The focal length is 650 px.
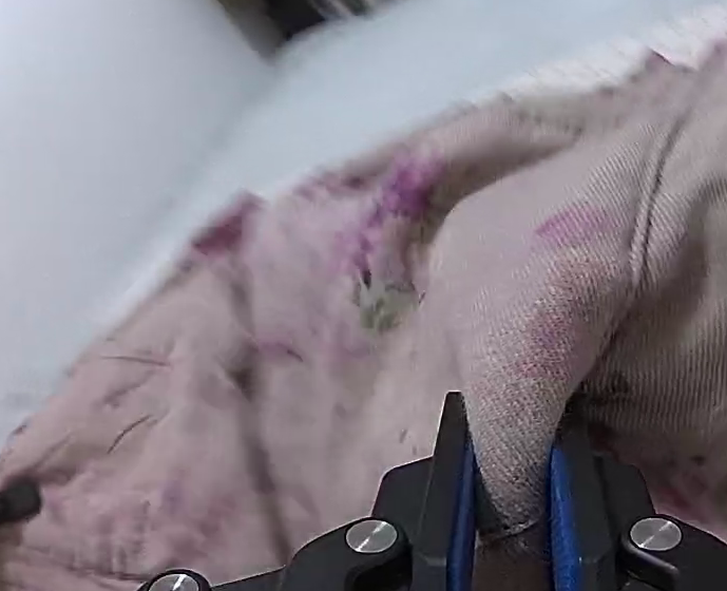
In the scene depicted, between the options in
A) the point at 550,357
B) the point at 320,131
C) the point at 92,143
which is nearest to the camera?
the point at 550,357

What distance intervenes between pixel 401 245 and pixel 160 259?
834mm

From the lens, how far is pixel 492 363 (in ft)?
0.335

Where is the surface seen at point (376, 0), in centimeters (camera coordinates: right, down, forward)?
(1.1, -112.3, 230.7)

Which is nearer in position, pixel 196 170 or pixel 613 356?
pixel 613 356

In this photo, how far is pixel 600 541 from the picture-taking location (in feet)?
0.239

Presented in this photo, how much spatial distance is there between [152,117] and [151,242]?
1.007 meters

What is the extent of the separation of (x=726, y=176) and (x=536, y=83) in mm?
504

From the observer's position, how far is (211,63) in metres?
2.171

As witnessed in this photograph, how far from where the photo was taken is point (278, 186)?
85.1cm

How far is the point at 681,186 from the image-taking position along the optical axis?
112 mm

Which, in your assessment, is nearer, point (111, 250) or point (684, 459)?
point (684, 459)

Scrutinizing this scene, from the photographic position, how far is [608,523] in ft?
0.249

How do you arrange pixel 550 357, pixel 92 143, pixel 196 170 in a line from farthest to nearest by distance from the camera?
1. pixel 92 143
2. pixel 196 170
3. pixel 550 357

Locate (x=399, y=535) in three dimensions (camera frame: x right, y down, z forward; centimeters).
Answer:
(0.3, 3.0, 7.7)

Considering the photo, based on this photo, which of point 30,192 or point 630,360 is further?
point 30,192

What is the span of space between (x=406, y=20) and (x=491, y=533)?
1.254m

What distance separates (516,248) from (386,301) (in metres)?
0.096

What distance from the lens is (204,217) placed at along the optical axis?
99.7cm

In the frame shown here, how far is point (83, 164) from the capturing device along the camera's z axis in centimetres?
171.6

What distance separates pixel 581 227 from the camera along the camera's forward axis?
0.112m

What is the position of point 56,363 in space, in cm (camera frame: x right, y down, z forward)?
(-48.9, 11.3, 93.4)
